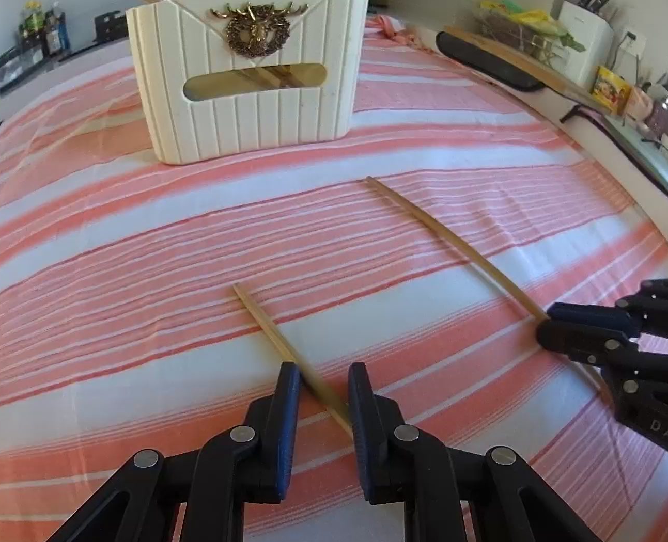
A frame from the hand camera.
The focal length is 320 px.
> How far back from the lens is the white holder at x=249, y=74? Round it.
17 cm.
> From the spot at pixel x=208, y=32, how far is the spot at pixel x=193, y=191? Round it.
10 cm.
> If I drew a straight line from the spot at pixel x=273, y=235 to the white holder at x=249, y=74, how long would it be? Round it.
11 cm.
